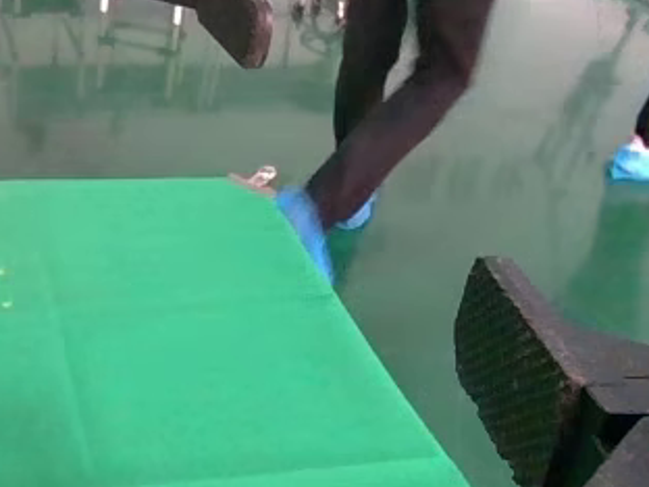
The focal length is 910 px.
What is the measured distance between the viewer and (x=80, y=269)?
1.077 meters

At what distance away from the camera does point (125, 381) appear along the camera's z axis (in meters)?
0.921

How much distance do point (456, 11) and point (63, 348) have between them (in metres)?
1.079

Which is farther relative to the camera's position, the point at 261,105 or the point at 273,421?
the point at 261,105

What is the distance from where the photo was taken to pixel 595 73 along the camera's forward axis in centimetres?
349.1

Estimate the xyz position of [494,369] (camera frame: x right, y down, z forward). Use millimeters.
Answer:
(24, 19, 145)

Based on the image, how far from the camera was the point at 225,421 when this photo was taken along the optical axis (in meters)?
0.889

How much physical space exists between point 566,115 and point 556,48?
59.6 centimetres

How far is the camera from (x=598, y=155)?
2.967 meters

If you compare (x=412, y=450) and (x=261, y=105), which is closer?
(x=412, y=450)

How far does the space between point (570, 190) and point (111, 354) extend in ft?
6.705

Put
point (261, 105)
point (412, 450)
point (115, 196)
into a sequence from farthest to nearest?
point (261, 105), point (115, 196), point (412, 450)

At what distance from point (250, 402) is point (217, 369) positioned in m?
0.061

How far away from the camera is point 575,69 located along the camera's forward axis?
3528 millimetres

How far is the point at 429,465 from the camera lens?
0.872m

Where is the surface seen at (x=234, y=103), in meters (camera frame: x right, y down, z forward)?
(-0.277, -0.422, 2.734)

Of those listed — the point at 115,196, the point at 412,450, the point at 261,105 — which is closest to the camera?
the point at 412,450

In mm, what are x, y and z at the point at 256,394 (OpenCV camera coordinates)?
(-71, 153, 929)

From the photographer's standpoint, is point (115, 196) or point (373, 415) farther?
point (115, 196)

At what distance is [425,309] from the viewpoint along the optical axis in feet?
7.221

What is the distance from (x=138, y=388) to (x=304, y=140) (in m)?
1.717

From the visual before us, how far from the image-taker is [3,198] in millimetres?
1193

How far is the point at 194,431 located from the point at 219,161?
1616 millimetres
